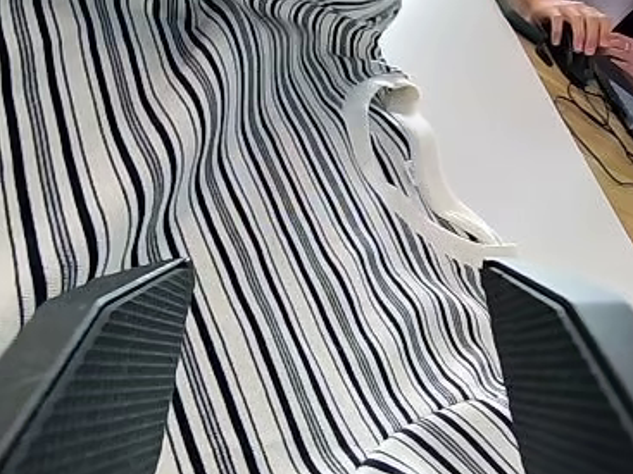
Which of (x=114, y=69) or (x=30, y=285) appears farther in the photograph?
(x=114, y=69)

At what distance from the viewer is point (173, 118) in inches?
8.99

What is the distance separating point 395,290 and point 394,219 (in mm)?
48

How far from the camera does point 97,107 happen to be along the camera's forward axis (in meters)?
0.212

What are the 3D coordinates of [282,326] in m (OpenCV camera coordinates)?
(-0.013, 0.034, 0.198)

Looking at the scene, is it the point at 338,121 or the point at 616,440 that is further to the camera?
the point at 338,121

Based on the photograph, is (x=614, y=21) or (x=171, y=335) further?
(x=614, y=21)

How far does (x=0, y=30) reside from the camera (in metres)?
0.209

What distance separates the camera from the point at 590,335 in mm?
63

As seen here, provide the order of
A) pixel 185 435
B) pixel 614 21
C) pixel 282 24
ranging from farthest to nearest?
pixel 614 21 > pixel 282 24 > pixel 185 435

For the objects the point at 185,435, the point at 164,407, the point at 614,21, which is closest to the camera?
the point at 164,407

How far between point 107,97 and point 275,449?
151 mm

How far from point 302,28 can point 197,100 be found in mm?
105

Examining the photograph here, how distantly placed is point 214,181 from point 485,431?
15.4cm

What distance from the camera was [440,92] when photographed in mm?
408

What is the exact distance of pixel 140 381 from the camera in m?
0.082

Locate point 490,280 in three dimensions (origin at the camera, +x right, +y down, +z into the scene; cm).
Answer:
(3.2, 0.8, 9.3)

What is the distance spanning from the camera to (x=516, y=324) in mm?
82

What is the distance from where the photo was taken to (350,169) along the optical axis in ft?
0.926

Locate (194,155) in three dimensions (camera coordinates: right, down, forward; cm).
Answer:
(-5.1, -3.4, 22.3)

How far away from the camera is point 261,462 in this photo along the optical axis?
0.165m

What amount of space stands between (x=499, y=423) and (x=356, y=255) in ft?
0.314

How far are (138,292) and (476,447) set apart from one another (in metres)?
0.176
